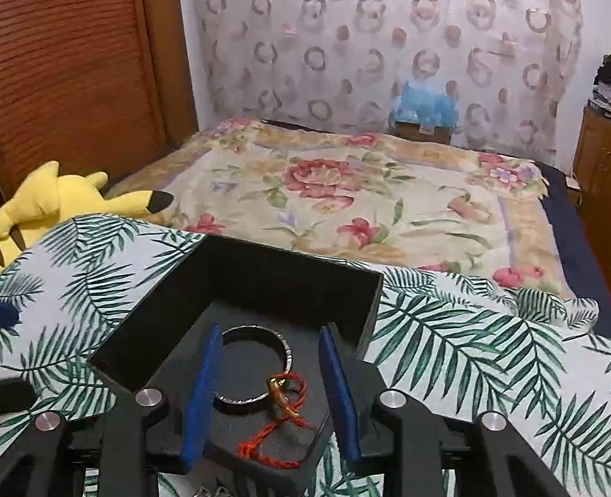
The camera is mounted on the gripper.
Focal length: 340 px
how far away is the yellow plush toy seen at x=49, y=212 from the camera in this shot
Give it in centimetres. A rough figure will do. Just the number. 54
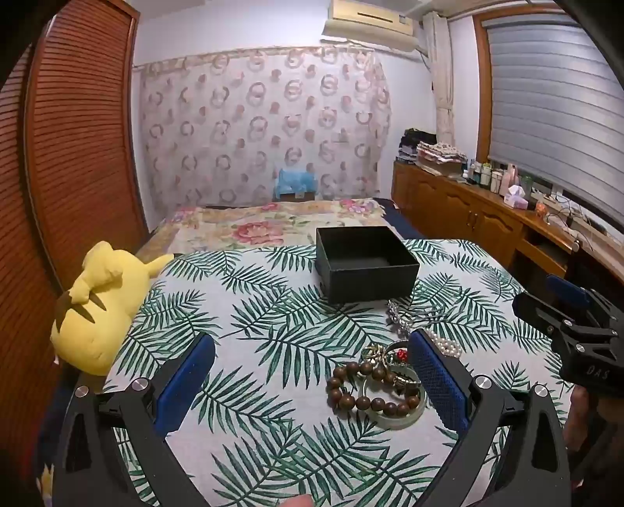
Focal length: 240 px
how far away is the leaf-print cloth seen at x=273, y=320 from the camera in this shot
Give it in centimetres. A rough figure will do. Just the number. 30
